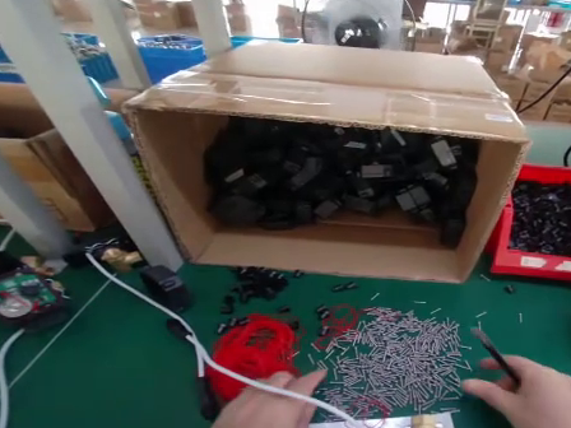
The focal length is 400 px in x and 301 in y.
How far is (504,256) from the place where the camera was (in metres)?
0.458

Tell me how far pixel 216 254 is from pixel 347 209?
216 mm

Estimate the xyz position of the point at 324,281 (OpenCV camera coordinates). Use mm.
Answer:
(50, 118, 515)

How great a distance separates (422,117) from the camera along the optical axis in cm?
36.0

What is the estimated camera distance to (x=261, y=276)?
535 millimetres

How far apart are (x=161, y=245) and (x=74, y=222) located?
196 millimetres

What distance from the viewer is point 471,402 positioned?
33.4cm

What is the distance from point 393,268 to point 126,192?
336 mm

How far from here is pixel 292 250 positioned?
0.581 metres

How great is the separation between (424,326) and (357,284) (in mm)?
113

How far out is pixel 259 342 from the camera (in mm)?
432

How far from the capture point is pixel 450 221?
0.538 meters

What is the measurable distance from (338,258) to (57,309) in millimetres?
330

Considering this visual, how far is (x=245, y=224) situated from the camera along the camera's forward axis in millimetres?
647

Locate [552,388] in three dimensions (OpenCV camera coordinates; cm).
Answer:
(21.4, 19.0, 26.7)

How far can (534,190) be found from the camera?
55.9 centimetres

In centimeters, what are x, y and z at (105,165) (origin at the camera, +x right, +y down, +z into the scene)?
(-16.8, -6.0, 45.0)
